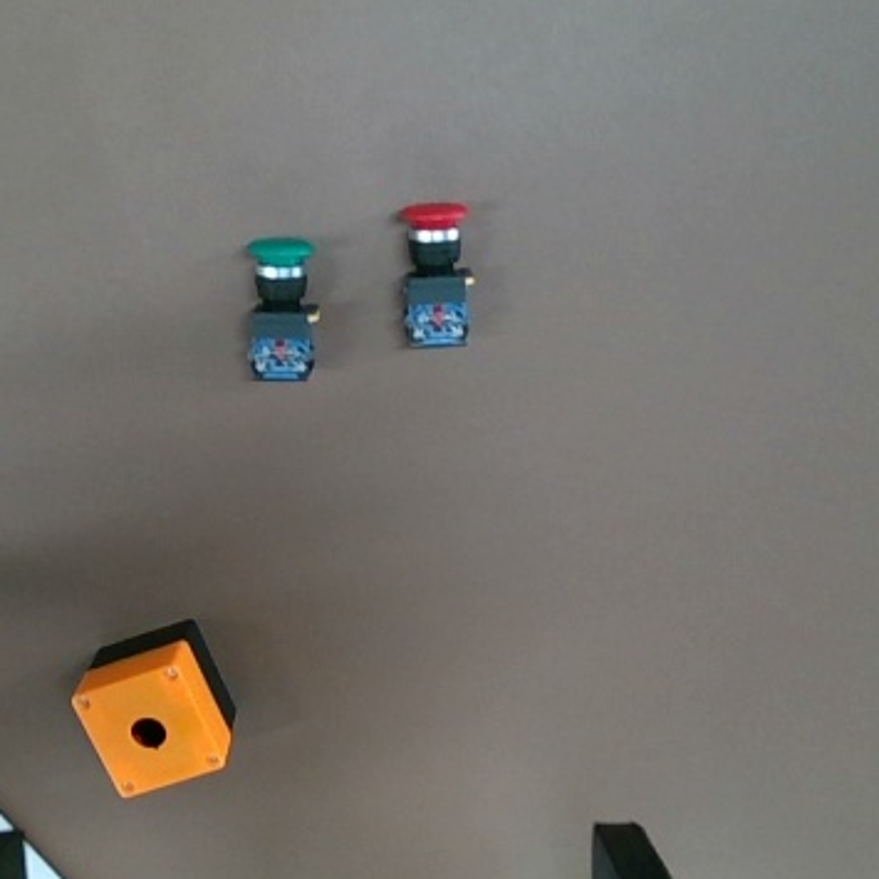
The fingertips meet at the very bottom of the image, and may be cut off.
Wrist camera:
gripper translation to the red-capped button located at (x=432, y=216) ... Right 4.6 centimeters, up 16.9 centimeters and forward 38.5 centimeters.
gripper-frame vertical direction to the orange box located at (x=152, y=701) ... Down.
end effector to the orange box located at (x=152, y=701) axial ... 41.0 centimeters.
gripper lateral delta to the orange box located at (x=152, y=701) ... Left 12.1 centimeters.
